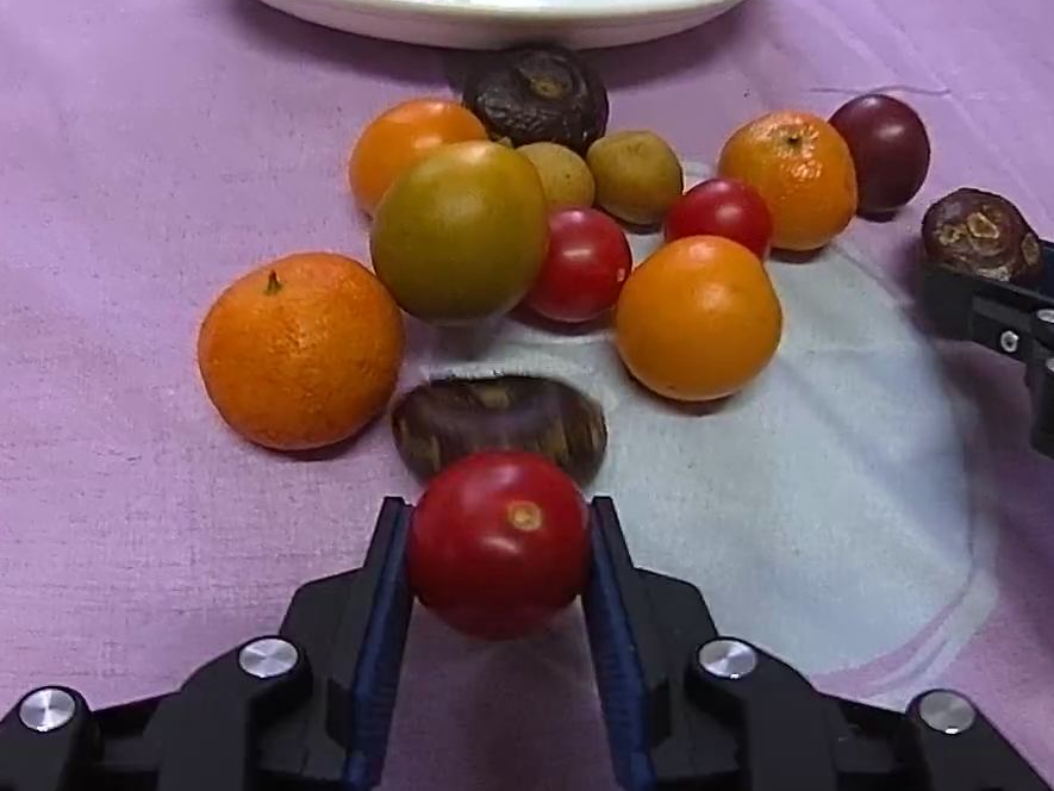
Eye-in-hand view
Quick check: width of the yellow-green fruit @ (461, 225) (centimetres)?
That'd be about 3.6 centimetres.
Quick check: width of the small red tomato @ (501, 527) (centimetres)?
That'd be about 2.7 centimetres.
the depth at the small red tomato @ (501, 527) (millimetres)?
Close to 101 millimetres.
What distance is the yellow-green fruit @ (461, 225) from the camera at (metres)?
The depth is 0.145 metres.
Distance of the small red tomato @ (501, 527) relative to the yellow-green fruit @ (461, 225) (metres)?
Straight line: 0.067 metres.
